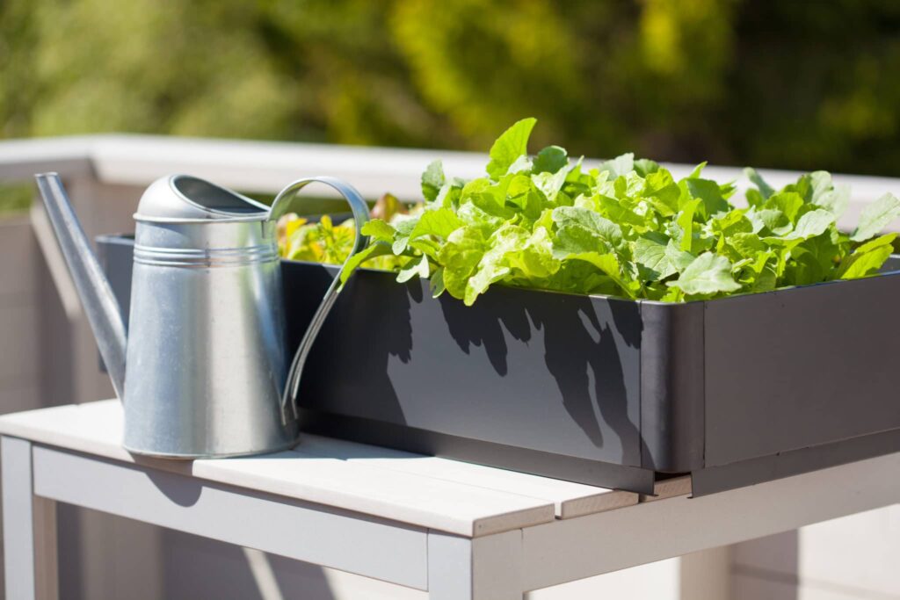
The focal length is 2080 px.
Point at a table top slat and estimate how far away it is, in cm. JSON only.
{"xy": [475, 477], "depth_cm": 178.5}
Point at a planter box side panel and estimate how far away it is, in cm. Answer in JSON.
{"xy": [477, 365], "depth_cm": 177.2}
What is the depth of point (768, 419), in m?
1.71
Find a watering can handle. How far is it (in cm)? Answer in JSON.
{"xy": [332, 290], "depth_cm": 182.6}
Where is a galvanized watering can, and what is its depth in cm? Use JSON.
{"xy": [198, 316], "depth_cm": 184.4}
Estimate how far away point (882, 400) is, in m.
1.80
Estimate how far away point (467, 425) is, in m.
1.80
